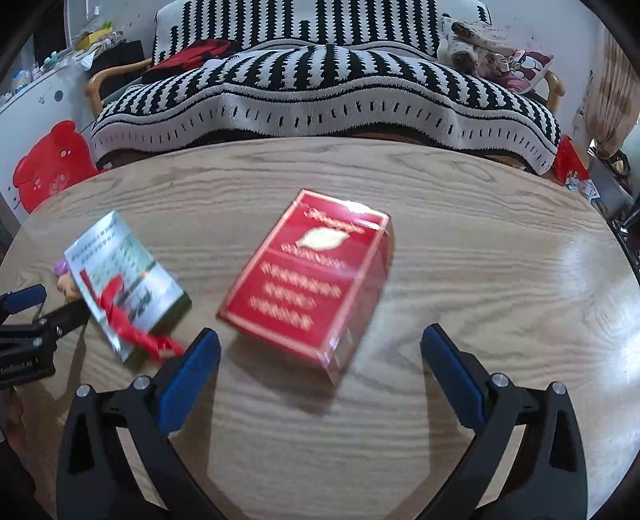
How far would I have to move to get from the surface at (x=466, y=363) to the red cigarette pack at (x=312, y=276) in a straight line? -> About 7.3 cm
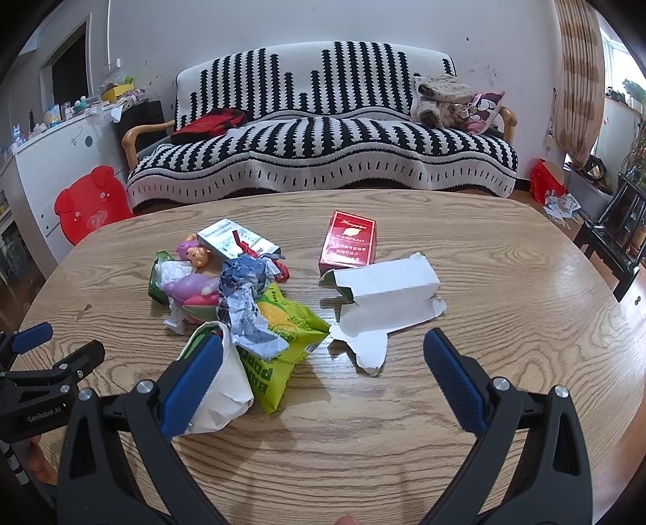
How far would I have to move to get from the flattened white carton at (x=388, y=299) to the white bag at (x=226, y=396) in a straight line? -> About 15.5 cm
